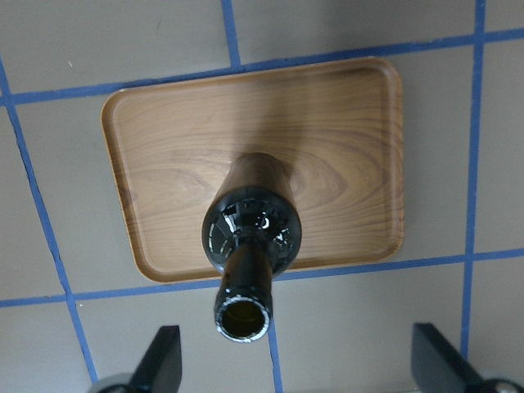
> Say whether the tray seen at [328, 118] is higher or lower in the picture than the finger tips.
higher
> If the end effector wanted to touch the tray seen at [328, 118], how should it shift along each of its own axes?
right 2.2 in, up 4.5 in, forward 9.9 in
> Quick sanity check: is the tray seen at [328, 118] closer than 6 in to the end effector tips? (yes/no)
no
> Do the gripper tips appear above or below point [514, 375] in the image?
above
